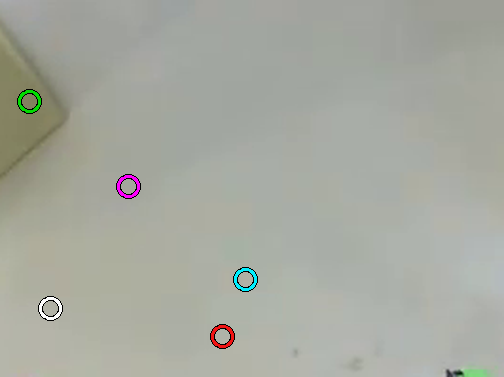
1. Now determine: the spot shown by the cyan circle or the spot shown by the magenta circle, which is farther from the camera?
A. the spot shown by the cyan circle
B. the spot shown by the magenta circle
B
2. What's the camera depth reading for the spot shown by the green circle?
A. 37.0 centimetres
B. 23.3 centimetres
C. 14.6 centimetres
A
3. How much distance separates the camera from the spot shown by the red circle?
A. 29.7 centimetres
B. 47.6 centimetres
A
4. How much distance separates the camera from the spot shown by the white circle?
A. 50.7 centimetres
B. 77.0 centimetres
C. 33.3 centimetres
C
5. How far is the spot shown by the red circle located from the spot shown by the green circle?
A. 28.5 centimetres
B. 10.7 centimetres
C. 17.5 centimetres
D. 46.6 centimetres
C
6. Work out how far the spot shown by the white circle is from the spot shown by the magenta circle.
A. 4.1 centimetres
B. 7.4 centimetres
B
